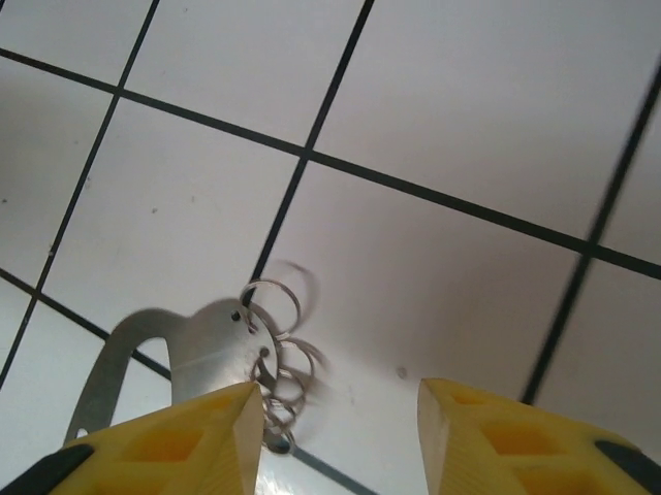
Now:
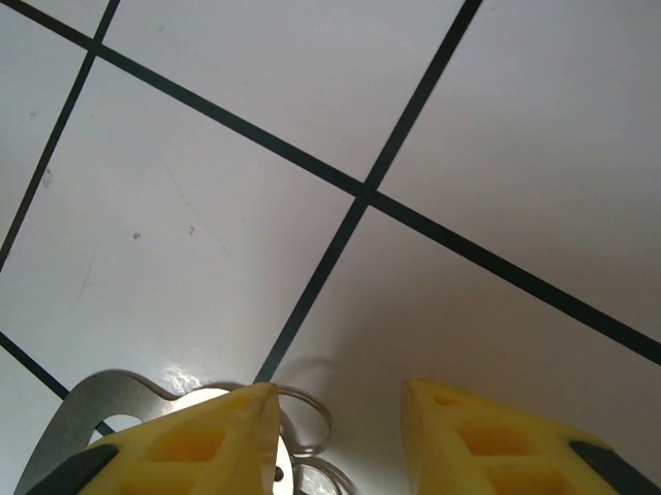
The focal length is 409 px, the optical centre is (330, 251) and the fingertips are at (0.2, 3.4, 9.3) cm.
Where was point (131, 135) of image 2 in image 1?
[147, 144]
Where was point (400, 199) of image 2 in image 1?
[328, 153]
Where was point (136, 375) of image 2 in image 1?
[159, 309]
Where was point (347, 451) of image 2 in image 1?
[315, 329]
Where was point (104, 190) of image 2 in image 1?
[130, 184]
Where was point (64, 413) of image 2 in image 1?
[107, 350]
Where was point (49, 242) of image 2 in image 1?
[90, 228]
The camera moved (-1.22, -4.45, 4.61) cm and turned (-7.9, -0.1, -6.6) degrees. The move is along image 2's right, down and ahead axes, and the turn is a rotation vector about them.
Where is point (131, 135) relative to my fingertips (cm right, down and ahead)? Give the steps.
In image 1: (147, 144)
Lens distortion: small
Corrected for the turn = (147, 144) rotated by (7.9, 0.1, 6.6) degrees = (156, 59)
Shift in y = 59 − 135 = -76 px
Pixels from centre = 59 − 251 = -192 px
Depth = (focal length × move down − pixels from centre × move ahead) ÷ shift = (409 × (-4.45) − (-192) × 4.61) ÷ (-76) = (-1820.05 − (-885.12)) ÷ (-76) = -934.93 ÷ (-76) = 12.3 cm
Right of the camera = (x − centre x) × depth ÷ focal length = (131 − 330) × 12.3 ÷ 409 = -6.0 cm
Down from the camera = (y − centre y) × depth ÷ focal length = (135 − 251) × 12.3 ÷ 409 = -3.5 cm
Offset = (right, down, depth) − fingertips = (-6.0, -3.5, 12.3) − (0.2, 3.4, 9.3) = (-6.2, -6.9, 3.0) cm
Would the fingertips close on that exact spot? no
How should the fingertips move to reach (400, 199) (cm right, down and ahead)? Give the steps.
In image 1: (328, 153)
Lens distortion: small
Corrected for the turn = (328, 153) rotated by (7.9, 0.1, 6.6) degrees = (344, 92)
Shift in y = 92 − 199 = -107 px
Pixels from centre = 92 − 251 = -159 px
Depth = (focal length × move down − pixels from centre × move ahead) ÷ shift = (409 × (-4.45) − (-159) × 4.61) ÷ (-107) = (-1820.05 − (-732.99)) ÷ (-107) = -1087.06 ÷ (-107) = 10.2 cm
Right of the camera = (x − centre x) × depth ÷ focal length = (400 − 330) × 10.2 ÷ 409 = 1.7 cm
Down from the camera = (y − centre y) × depth ÷ focal length = (199 − 251) × 10.2 ÷ 409 = -1.3 cm
Offset = (right, down, depth) − fingertips = (1.7, -1.3, 10.2) − (0.2, 3.4, 9.3) = (1.5, -4.7, 0.9) cm
Would the fingertips close on that exact spot? no
